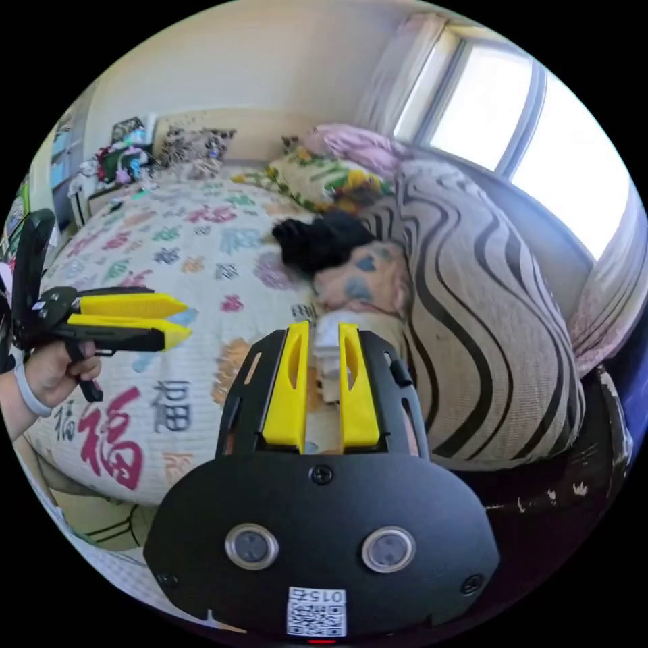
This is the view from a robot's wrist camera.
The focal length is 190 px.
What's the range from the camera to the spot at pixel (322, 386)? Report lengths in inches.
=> About 11.7 inches.
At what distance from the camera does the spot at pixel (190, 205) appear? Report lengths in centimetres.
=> The camera is 58.0 centimetres from the spot at pixel (190, 205).
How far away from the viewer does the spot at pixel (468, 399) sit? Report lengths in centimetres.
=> I'd say 17.3 centimetres.
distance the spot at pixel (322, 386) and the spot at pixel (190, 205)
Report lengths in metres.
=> It comes to 0.885 metres.
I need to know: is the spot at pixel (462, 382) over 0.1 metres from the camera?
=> Yep.
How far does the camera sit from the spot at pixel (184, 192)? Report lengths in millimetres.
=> 675 millimetres from the camera.
